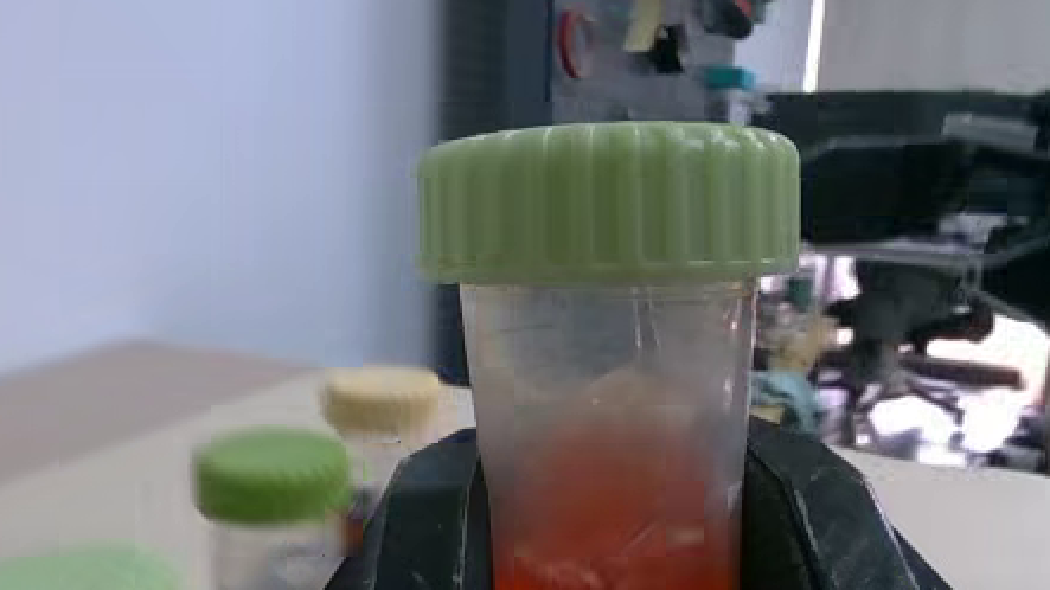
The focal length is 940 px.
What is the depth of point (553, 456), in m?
0.08
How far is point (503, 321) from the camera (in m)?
0.08
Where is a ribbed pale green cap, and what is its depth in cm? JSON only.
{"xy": [586, 202], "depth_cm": 7.2}
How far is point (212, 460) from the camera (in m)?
0.20
